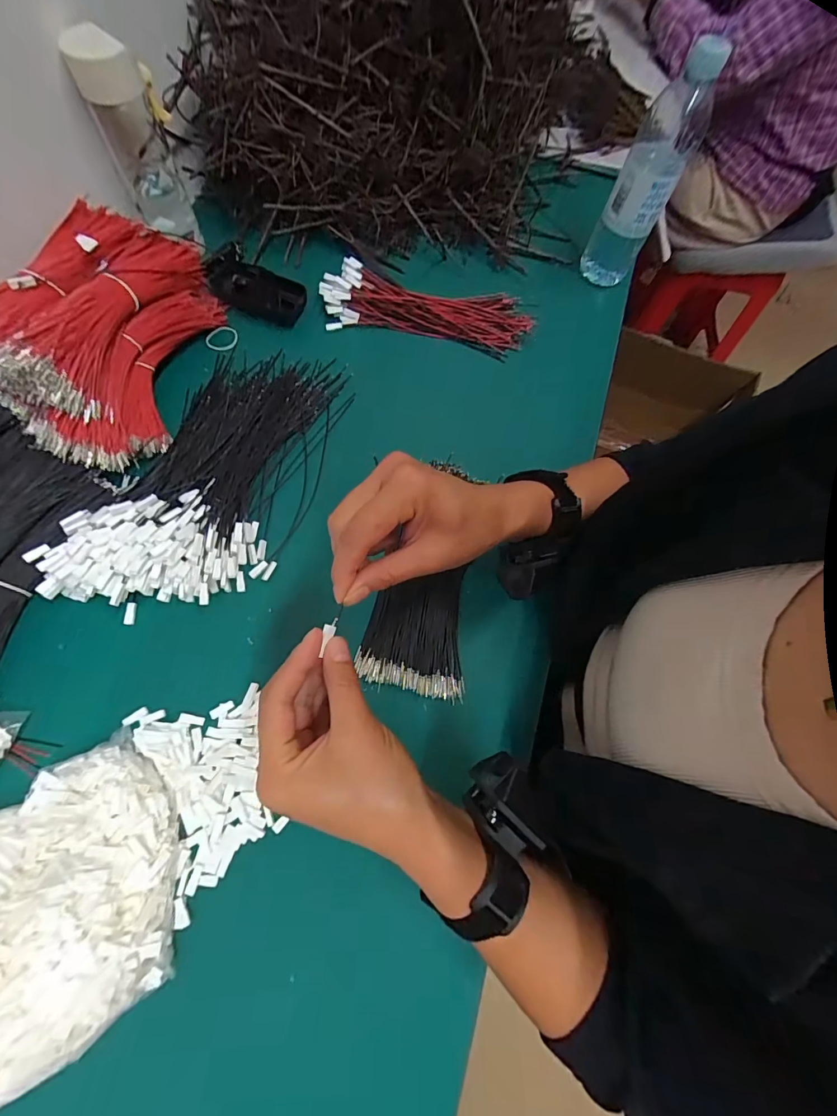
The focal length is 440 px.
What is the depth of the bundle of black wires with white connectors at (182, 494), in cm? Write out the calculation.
Edges: (83, 602), (332, 364)
Real size ≈ 33.7 cm
Size in pixels = √((332 - 83)² + (602 - 364)²) = 344 px
Depth = focal length × real size / size in pixels = 440 × 33.7 / 344 = 43.1 cm
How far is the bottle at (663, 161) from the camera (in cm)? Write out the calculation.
Edges: (719, 36), (594, 286)
Real size ≈ 33.0 cm
Size in pixels = √((719 - 594)² + (286 - 36)²) = 280 px
Depth = focal length × real size / size in pixels = 440 × 33.0 / 280 = 51.9 cm
